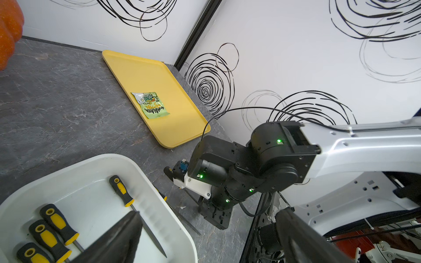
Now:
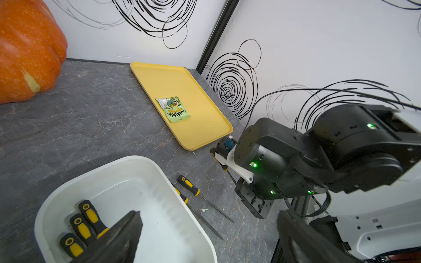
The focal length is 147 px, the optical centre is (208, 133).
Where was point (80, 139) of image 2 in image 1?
[41, 134]
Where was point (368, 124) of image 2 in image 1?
moved
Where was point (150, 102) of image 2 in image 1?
[125, 96]
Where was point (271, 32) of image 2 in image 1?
[248, 39]
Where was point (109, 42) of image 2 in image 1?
[76, 24]
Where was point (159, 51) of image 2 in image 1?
[136, 41]
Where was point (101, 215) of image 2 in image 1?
[69, 220]
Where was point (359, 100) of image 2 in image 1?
[317, 108]
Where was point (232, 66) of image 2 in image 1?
[211, 67]
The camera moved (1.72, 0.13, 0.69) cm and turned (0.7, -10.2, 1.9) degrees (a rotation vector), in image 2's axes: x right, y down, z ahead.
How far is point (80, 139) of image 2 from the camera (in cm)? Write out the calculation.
In image 1: (41, 134)
Lens distortion: small
Without the rotation = (41, 134) rotated by (-0.7, 10.2, -1.9) degrees = (91, 140)
Disparity in x = 91 - 80 = 11 px
Pixels from centre = 91 - 208 = -117 px
Depth = (focal length · move right - pixels from centre · move ahead) / disparity = (147 · 1.72 - (-117) · 0.69) / 11 = (252.84 - (-80.73)) / 11 = 333.57 / 11 = 30.3 cm
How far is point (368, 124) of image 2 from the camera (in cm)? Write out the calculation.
In image 1: it moved, so can't triangulate
Depth by eye ≈ 14.9 cm
